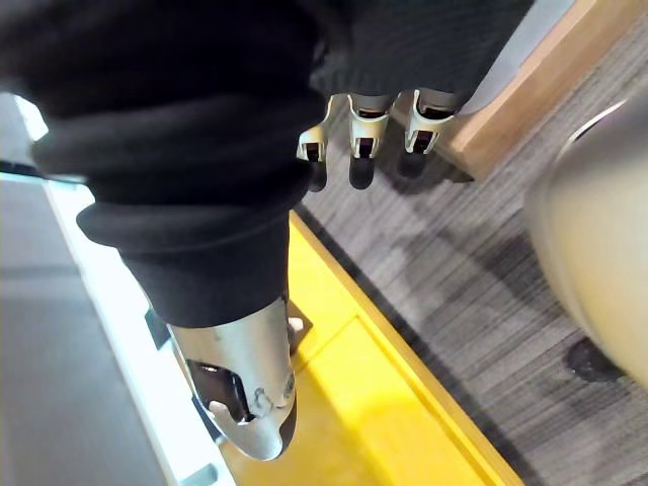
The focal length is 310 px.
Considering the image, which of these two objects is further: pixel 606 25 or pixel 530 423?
pixel 530 423

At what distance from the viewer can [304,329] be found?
0.53 meters

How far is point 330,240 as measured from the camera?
751mm

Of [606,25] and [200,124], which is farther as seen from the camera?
[606,25]

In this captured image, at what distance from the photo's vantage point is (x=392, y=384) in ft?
1.47

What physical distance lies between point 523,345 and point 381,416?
287 mm

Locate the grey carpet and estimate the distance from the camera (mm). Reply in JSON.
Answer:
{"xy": [456, 284], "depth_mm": 592}

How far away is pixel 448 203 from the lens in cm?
59.9

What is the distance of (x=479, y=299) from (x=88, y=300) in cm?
117.9

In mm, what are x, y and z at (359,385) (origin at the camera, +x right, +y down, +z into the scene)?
(68, 205, 475)

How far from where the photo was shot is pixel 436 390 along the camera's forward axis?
450mm

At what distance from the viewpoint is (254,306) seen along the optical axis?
63 millimetres

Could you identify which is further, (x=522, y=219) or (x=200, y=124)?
(x=522, y=219)

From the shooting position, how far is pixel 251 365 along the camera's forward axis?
0.223 ft

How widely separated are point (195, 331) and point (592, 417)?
67.1 cm

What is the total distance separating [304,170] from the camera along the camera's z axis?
63mm

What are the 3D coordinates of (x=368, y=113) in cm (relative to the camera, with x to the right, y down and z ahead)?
(2.5, -6.8, 14.9)

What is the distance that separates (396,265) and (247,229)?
0.63m
